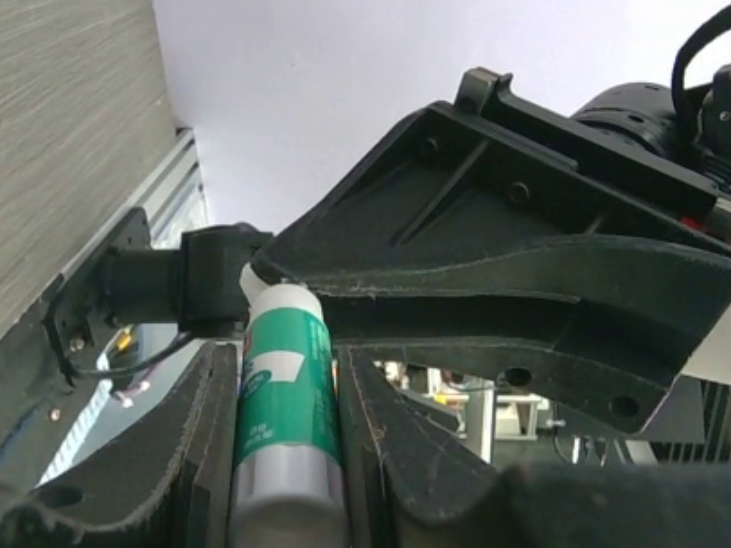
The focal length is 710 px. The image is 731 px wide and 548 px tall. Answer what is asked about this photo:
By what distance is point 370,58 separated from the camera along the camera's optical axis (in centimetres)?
77.4

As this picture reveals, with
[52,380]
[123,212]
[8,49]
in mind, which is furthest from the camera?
[123,212]

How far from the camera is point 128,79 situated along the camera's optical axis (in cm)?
64.4

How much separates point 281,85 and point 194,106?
0.10m

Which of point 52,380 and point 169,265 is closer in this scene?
point 52,380

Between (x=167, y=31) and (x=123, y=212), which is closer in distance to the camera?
(x=123, y=212)

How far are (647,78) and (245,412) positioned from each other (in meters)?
0.76

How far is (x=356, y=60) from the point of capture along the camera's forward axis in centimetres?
77.6

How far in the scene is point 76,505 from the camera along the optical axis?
6.6cm

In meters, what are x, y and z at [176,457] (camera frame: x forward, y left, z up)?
(0.083, 0.023, -0.022)

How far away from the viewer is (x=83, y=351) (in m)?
0.52

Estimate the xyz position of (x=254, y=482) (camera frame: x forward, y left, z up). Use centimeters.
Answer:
(10.4, 1.7, -3.1)

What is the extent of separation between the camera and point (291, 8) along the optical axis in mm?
748

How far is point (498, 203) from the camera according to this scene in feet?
0.68

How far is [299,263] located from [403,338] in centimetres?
3.8

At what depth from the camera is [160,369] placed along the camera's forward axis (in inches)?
27.69

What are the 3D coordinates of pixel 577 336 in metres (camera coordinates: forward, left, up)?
(0.210, -0.061, -0.018)

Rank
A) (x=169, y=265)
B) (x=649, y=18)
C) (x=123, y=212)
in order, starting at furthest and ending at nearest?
(x=649, y=18) → (x=123, y=212) → (x=169, y=265)

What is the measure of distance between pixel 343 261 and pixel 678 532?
14.5 cm

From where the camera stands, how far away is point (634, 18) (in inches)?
29.31

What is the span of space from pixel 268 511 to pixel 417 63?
2.388ft

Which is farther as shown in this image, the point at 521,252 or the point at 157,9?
the point at 157,9

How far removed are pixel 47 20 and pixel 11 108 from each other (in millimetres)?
92
